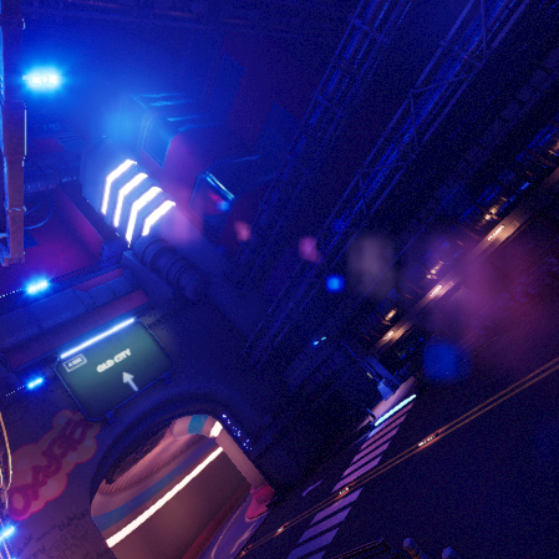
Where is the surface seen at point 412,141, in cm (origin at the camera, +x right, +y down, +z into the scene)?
(697, -732, 2040)

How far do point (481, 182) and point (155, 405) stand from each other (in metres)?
28.5

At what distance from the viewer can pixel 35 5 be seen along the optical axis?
53.2ft

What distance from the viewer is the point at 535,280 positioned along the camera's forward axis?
58.5 ft

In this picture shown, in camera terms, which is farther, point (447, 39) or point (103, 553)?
point (103, 553)

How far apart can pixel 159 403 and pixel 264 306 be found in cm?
1249

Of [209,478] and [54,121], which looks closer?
[54,121]

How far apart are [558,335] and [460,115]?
1204 cm

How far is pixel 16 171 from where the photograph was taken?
6.99 metres

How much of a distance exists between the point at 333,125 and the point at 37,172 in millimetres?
39942

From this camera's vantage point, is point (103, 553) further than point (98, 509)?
No

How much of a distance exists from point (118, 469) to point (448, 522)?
3177cm

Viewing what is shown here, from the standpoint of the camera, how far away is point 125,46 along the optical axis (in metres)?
59.1

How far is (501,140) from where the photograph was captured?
1548cm

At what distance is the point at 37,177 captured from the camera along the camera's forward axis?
155 ft

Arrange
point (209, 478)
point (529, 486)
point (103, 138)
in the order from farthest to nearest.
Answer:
1. point (209, 478)
2. point (103, 138)
3. point (529, 486)

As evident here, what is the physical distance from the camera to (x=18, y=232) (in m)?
8.07

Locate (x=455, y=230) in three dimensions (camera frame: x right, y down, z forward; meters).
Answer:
(9.92, -2.86, 22.62)

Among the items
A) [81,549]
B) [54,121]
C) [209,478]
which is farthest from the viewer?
[209,478]

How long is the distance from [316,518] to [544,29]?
25643mm

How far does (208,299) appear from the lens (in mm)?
40399

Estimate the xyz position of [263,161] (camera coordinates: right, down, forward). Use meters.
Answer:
(-1.86, -13.47, 43.66)

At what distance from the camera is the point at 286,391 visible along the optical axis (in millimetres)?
37021
